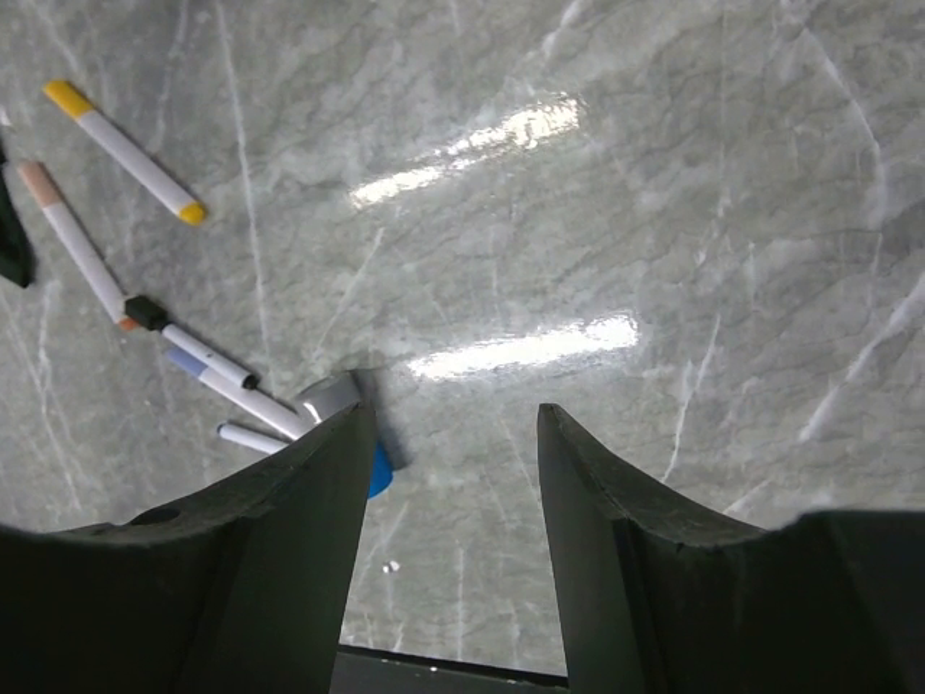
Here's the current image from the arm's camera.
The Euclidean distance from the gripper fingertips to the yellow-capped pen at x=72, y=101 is 0.32 m.
